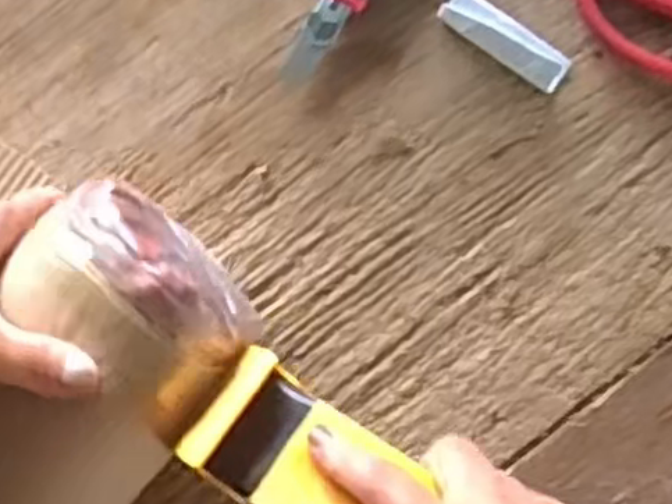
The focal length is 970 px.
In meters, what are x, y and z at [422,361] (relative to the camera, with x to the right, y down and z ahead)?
(0.049, 0.062, 0.567)

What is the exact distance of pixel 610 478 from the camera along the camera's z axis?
56.0cm

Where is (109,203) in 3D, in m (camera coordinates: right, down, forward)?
(-0.112, -0.024, 0.477)

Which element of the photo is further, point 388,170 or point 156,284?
point 388,170

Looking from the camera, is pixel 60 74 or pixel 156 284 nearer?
pixel 156 284

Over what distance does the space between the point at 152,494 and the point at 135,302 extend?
0.555ft

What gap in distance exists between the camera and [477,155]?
1.840 feet

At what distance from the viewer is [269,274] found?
22.50 inches

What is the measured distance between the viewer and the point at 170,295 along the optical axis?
0.46m

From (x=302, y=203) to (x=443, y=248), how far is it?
8.5cm

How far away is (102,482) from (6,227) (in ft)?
0.45

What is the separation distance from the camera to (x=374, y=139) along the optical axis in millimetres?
566

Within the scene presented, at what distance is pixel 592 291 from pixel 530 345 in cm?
4.7

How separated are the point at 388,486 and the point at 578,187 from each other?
22.4cm

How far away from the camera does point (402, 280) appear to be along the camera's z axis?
568 mm

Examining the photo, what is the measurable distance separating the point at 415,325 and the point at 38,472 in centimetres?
21.9

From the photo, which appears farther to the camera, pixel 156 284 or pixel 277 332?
pixel 277 332

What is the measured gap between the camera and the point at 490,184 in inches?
22.11

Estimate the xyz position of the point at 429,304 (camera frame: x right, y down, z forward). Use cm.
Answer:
(5.3, 2.9, 56.6)

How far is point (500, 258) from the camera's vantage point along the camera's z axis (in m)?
0.56

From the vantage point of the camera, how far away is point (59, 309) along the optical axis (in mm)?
455
